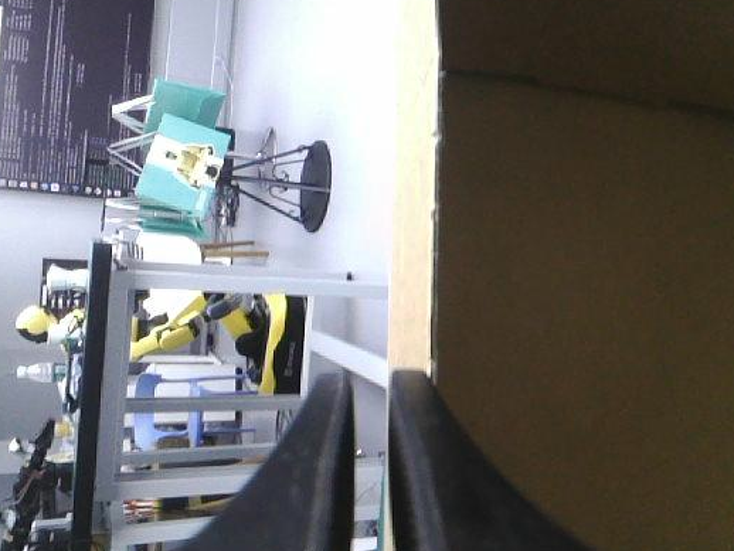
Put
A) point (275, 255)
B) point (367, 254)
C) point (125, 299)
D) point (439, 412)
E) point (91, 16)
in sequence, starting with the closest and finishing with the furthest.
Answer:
point (439, 412) < point (125, 299) < point (367, 254) < point (275, 255) < point (91, 16)

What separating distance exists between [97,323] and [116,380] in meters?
0.175

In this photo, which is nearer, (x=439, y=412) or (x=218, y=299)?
(x=439, y=412)

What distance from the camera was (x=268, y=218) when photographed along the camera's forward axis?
4145mm

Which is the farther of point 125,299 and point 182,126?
point 182,126

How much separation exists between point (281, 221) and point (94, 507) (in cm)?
226.2

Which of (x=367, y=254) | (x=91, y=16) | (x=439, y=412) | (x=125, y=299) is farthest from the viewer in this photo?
(x=91, y=16)

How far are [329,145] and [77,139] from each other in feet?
8.796

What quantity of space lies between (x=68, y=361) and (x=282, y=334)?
1.469 m

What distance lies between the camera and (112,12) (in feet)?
16.572

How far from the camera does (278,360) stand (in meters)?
3.477

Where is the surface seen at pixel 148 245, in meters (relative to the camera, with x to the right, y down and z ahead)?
(-1.113, -0.153, 3.566)

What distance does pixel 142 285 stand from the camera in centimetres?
189.5

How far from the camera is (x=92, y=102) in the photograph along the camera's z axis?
5.114m

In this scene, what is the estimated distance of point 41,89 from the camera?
4.997 m

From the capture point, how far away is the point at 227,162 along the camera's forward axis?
368.9cm

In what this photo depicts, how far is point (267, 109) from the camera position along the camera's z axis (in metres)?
4.297

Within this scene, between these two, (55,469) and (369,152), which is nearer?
(55,469)

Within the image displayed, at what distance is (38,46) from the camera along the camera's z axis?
4.945 meters

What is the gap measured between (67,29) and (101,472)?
4.145 metres

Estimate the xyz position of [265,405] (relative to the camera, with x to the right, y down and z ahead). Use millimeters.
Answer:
(-454, 583, 3177)

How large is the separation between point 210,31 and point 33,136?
4.889ft

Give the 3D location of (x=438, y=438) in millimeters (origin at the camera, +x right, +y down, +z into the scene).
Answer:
(9, 21, 93)
